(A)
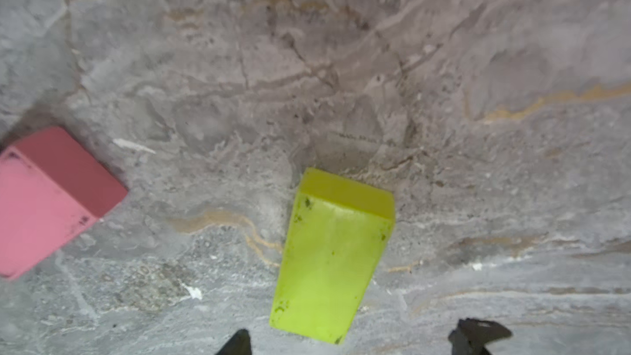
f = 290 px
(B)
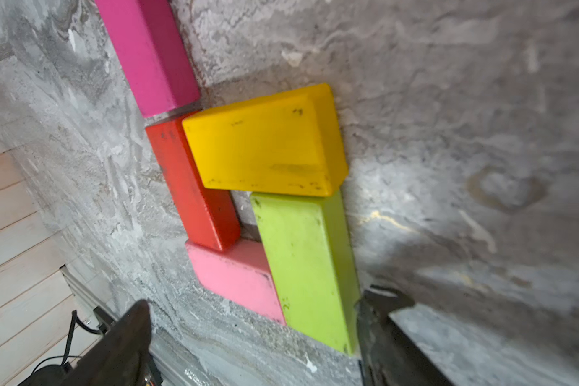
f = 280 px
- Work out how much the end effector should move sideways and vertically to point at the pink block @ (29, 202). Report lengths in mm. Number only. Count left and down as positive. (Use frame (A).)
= [100, -42]
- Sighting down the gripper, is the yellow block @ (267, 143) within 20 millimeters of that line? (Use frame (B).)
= Nope
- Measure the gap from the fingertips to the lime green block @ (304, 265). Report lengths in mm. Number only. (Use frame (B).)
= 23
